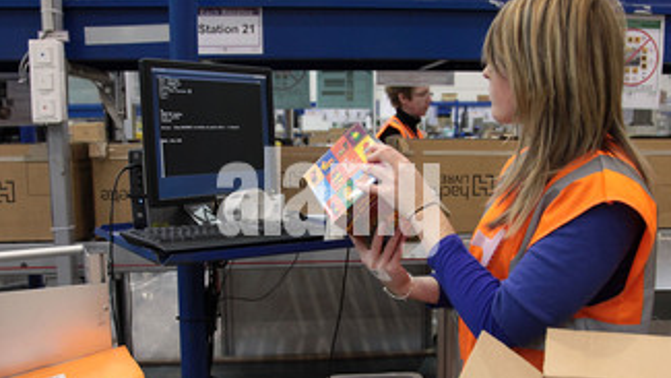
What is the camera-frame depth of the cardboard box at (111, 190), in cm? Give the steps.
Opposite edges: (114, 143), (117, 223)
Physical size across the view ≈ 25.6 cm
Apparent size = √((117 − 114)² + (223 − 143)²) = 80 px
Focal length ≈ 590 px
Distance from the camera = focal length × physical size ÷ apparent size = 590 × 25.6 ÷ 80 = 188.8 cm
